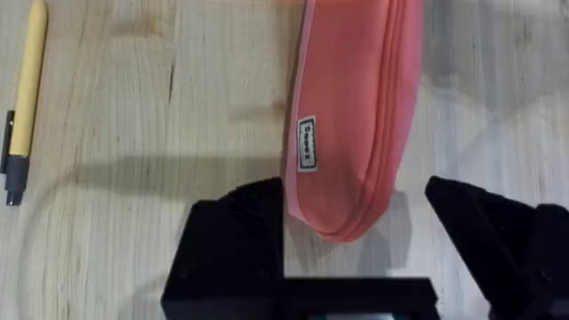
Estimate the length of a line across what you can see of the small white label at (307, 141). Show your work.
True span: about 3.7 cm
Edges: (307, 116), (307, 171)
Span in pixels = 171 - 116 = 55 px
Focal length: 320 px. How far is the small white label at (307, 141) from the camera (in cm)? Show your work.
Depth = focal length * true span / span in pixels = 320 * 3.7 / 55 = 21.5 cm
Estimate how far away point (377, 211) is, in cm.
19.1
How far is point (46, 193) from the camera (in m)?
0.223
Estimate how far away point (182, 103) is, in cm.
24.9
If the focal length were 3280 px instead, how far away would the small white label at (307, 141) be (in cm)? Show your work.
Depth = focal length * true span / span in pixels = 3280 * 3.7 / 55 = 220.7 cm
